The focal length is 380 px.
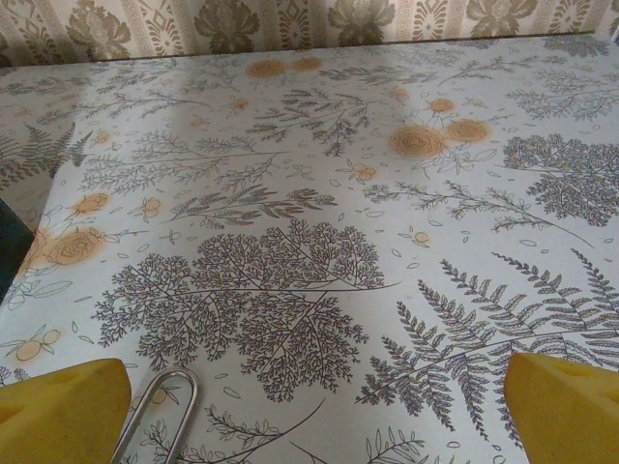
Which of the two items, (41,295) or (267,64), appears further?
(267,64)

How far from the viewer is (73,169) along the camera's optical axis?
0.286m

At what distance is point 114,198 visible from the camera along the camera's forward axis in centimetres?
26.1

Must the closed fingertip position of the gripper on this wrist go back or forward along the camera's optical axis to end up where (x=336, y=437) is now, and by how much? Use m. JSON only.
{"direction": "forward", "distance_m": 0.061}

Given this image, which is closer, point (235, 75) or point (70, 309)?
point (70, 309)

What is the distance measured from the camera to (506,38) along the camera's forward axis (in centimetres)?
40.4

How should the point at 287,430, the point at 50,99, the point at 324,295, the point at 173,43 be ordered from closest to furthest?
the point at 287,430
the point at 324,295
the point at 50,99
the point at 173,43

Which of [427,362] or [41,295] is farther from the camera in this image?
[41,295]

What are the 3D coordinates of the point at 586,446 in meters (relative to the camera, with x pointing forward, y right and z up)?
(0.068, 0.050, -0.039)

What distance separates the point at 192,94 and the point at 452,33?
0.921 ft

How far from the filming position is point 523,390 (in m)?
0.086

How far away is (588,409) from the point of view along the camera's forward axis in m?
0.067

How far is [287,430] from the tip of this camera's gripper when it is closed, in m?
0.081

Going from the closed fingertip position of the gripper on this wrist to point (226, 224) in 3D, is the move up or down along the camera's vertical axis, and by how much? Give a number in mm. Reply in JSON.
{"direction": "up", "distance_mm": 40}

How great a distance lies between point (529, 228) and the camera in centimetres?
22.0

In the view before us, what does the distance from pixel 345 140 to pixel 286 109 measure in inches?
2.70

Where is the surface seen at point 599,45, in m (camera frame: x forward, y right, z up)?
(0.364, 0.279, 0.181)

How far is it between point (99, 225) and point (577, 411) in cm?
26.0

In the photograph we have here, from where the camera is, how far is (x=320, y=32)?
0.405m

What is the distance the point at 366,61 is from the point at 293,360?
30.7 centimetres

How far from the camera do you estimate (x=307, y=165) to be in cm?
27.1

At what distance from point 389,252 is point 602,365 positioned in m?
0.109

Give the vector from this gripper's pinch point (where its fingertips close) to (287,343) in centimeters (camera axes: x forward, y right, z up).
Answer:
(8.9, -1.3, -1.9)

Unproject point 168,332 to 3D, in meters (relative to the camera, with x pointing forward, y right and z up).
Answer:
(0.191, -0.073, -0.051)

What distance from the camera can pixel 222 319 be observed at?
0.636 ft

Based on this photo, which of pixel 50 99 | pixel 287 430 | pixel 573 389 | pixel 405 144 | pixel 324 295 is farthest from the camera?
pixel 50 99

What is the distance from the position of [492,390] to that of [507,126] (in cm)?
20.8
